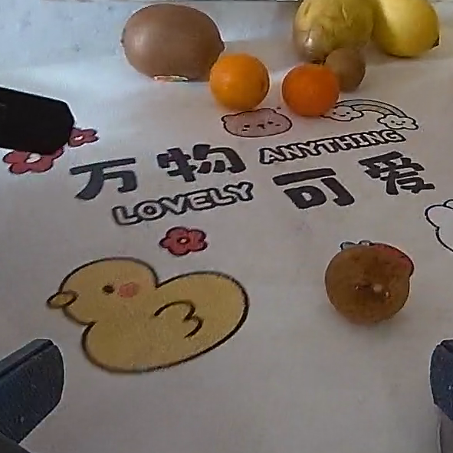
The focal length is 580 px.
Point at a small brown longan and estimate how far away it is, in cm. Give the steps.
Pixel: (367, 281)
Edge pixels: (325, 275), (409, 291)
Apparent size = √((409 − 325)² + (291 − 275)²) = 86 px
True size ≈ 3.0 cm
Distance = focal length × true size / apparent size = 580 × 3.0 / 86 = 20.2 cm
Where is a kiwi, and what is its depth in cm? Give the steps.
Pixel: (172, 41)
Edge pixels: (121, 39), (223, 44)
Apparent size = √((223 − 121)² + (44 − 39)²) = 102 px
True size ≈ 6.5 cm
Distance = focal length × true size / apparent size = 580 × 6.5 / 102 = 37.0 cm
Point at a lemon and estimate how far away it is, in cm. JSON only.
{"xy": [403, 21], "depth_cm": 38.9}
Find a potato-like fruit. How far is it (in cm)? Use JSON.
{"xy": [333, 22], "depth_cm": 36.4}
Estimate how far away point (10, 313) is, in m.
0.193
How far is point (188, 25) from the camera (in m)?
0.339
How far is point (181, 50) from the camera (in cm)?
33.9
